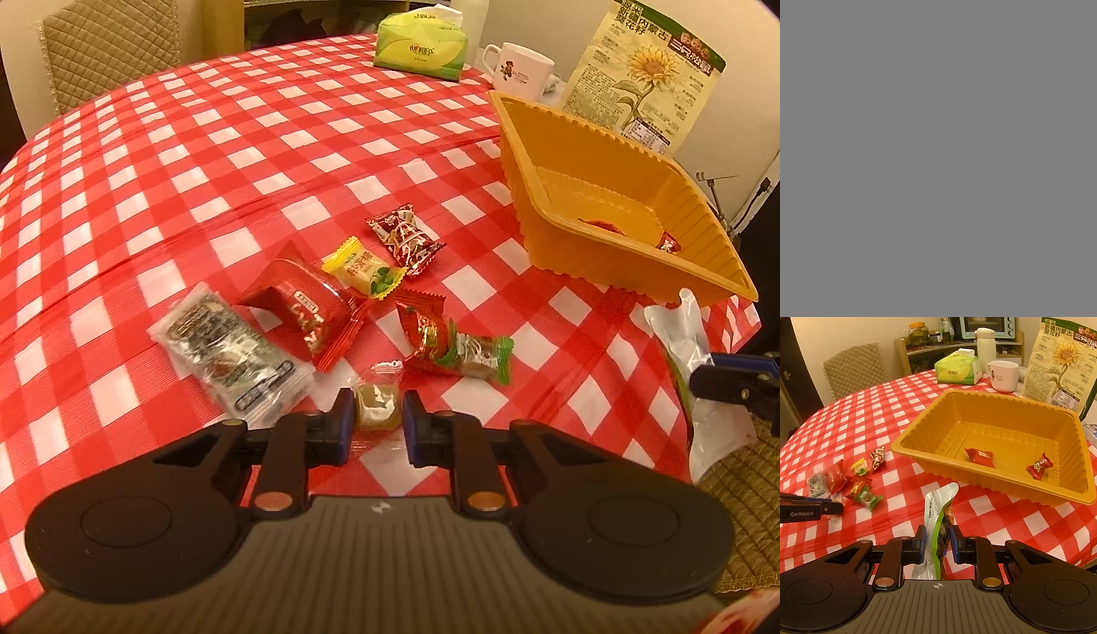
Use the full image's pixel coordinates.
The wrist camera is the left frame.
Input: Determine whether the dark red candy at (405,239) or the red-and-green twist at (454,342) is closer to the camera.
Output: the red-and-green twist
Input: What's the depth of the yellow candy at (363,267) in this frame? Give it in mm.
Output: 220 mm
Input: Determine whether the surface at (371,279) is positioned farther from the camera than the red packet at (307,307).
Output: yes
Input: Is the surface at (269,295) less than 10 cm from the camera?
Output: no
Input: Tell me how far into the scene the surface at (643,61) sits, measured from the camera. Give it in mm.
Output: 326 mm
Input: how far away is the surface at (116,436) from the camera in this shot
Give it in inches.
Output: 5.8 in
